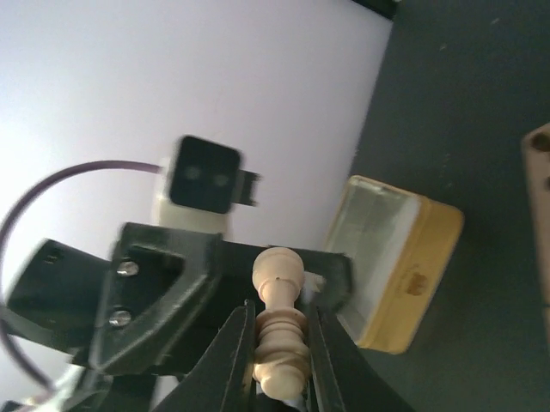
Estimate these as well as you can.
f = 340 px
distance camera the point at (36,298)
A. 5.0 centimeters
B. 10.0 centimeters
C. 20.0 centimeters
C
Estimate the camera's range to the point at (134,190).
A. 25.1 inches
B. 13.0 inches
A
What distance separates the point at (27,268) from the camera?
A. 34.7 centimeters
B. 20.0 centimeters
B
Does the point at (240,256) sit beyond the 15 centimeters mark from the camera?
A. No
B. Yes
B
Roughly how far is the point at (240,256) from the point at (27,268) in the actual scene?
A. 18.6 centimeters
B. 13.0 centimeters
B
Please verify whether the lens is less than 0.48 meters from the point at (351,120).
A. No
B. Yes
A
